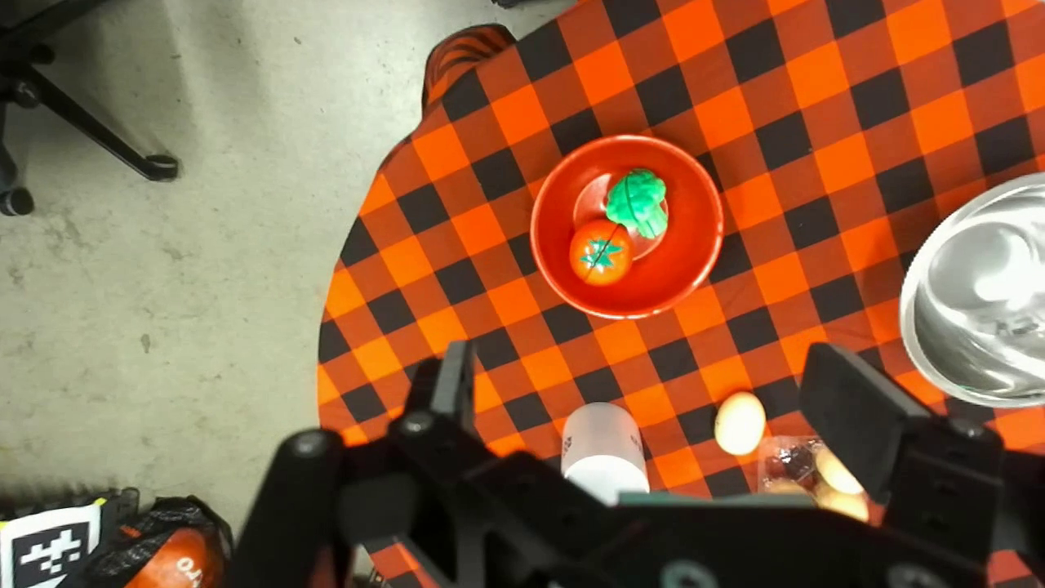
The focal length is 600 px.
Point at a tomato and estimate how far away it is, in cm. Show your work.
Location: (600, 246)
Edges: (600, 220), (600, 285)
Size in pixels = 285 − 220 = 65 px
Actual size ≈ 6.2 cm
Distance from the camera = focal length × actual size ÷ size in pixels = 600 × 6.2 ÷ 65 = 57.2 cm
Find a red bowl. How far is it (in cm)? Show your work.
Location: (665, 276)
Edges: (531, 226), (722, 226)
Size in pixels = 722 − 531 = 191 px
Actual size ≈ 16.7 cm
Distance from the camera = focal length × actual size ÷ size in pixels = 600 × 16.7 ÷ 191 = 52.5 cm
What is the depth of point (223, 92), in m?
1.409
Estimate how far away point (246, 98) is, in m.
1.407
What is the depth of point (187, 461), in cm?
178.9
